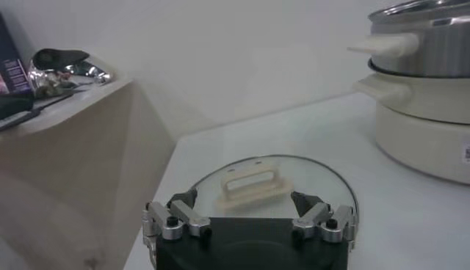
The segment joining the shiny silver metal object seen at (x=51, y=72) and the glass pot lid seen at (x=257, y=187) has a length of 56.6 cm.
